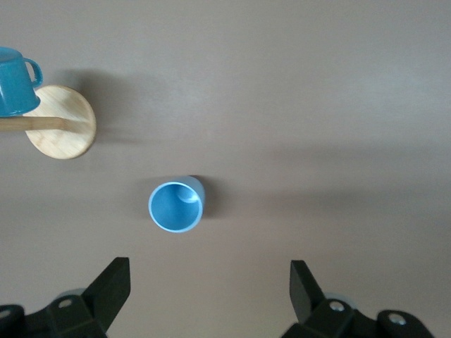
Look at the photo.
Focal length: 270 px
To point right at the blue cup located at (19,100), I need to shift 27 cm left and 14 cm up.
